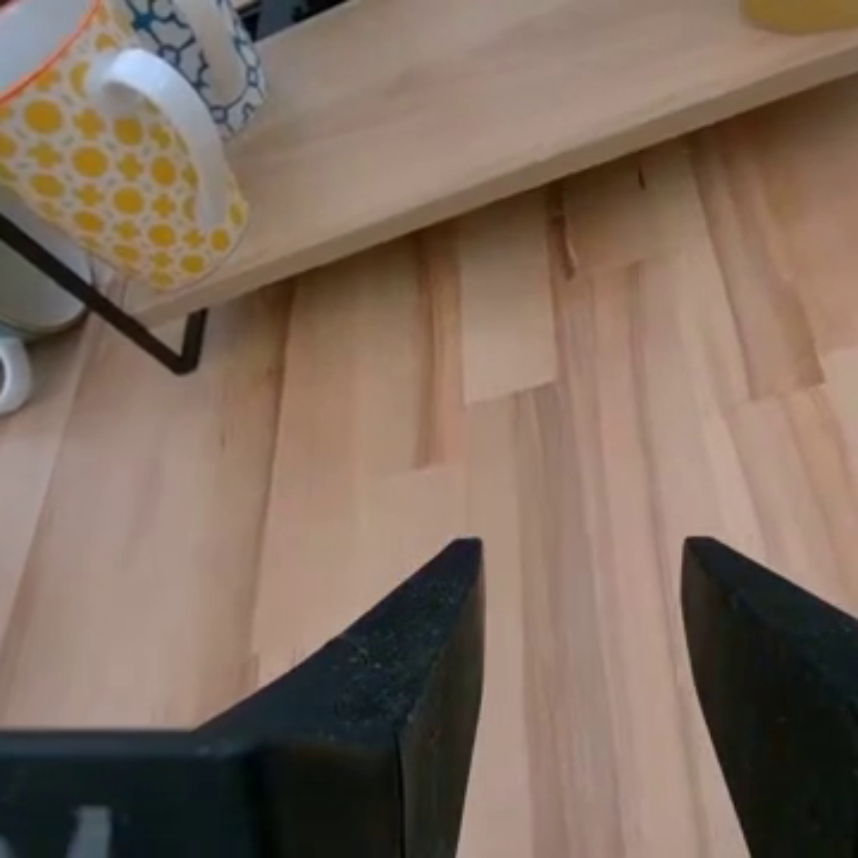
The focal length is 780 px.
**Measuring in pixels up from the bottom edge of the photo, is the white handle near column 3, row 346 at a greater height than the light blue mug near column 203, row 56?**
no

**Measuring horizontal pixel position from the image's left edge, is the light blue mug near column 203, row 56 farther from that edge than the white handle near column 3, row 346?**
yes

**Which way, left or right, should you tell someone standing behind the camera and facing the same way to turn so the light blue mug near column 203, row 56 is straight ahead?**
left

**Pushing it toward the image centre, which direction does the white handle near column 3, row 346 go: left or right?**
right

